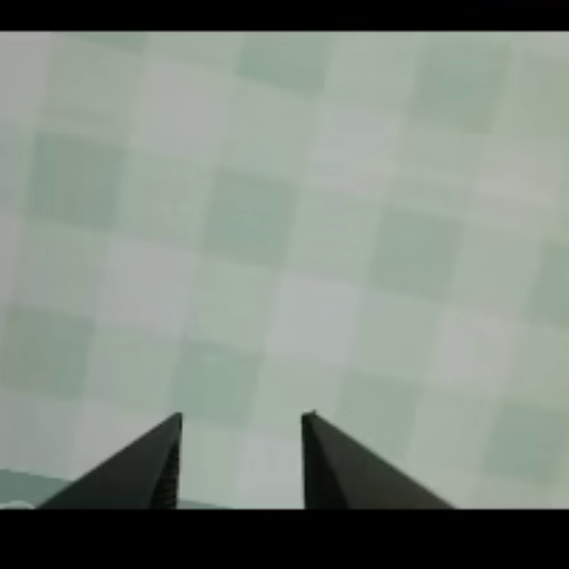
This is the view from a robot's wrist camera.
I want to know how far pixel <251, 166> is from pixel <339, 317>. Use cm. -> 8.2
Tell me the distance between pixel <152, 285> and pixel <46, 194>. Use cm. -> 6.1
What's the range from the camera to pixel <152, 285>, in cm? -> 29.6
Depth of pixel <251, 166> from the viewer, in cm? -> 29.8
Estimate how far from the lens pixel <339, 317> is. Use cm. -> 31.2
